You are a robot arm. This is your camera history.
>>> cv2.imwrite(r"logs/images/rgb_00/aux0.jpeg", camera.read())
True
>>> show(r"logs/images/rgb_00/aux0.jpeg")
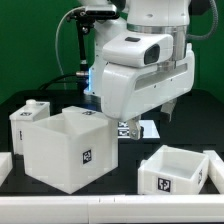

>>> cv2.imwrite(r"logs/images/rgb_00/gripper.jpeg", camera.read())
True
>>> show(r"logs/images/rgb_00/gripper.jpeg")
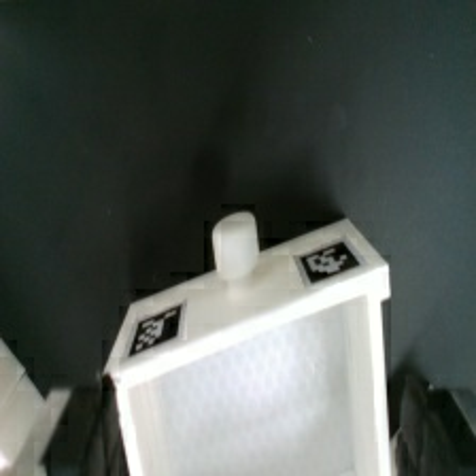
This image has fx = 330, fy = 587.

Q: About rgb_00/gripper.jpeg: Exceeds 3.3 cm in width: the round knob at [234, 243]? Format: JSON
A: {"estimate": false}
